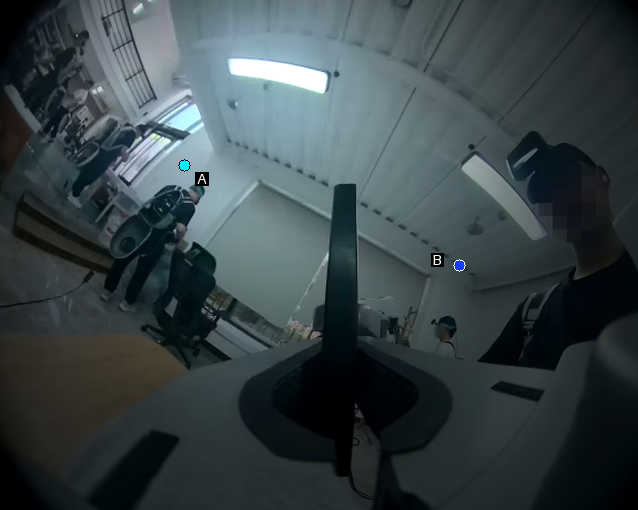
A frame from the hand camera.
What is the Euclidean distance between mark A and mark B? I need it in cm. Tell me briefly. About 565 cm, straight-line.
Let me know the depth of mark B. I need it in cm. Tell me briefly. 249 cm or so.
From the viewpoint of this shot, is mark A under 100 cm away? No
